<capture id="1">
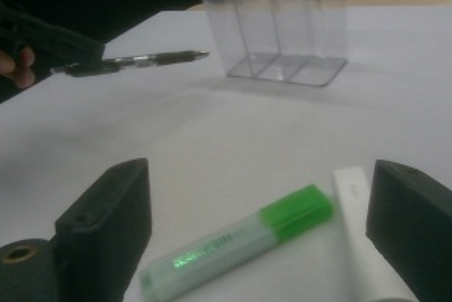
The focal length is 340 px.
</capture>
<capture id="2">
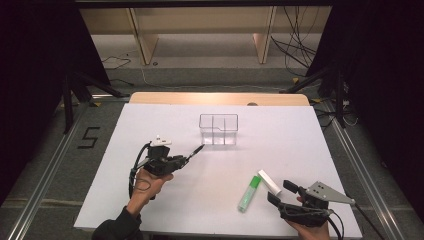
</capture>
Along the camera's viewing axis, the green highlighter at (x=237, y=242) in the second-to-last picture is 19.4 cm out.
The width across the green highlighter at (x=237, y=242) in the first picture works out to 2.2 cm.
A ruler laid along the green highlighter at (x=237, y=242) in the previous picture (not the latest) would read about 12.1 cm.
